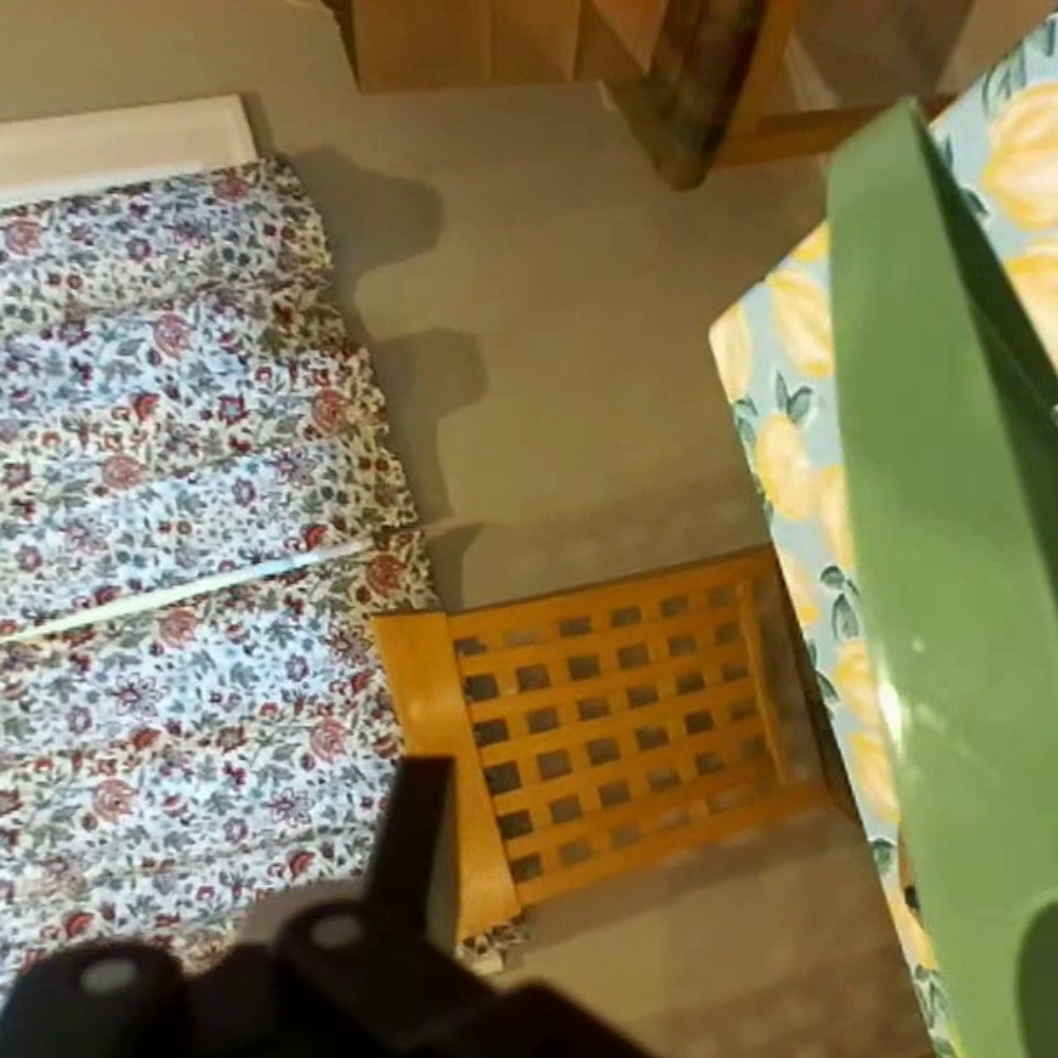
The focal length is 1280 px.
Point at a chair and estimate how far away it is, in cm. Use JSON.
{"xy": [443, 694], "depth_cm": 162.4}
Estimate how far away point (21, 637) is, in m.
1.610
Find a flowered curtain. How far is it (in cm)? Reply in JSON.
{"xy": [121, 593], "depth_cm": 165.3}
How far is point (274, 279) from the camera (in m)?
1.761
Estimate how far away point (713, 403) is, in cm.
197.2
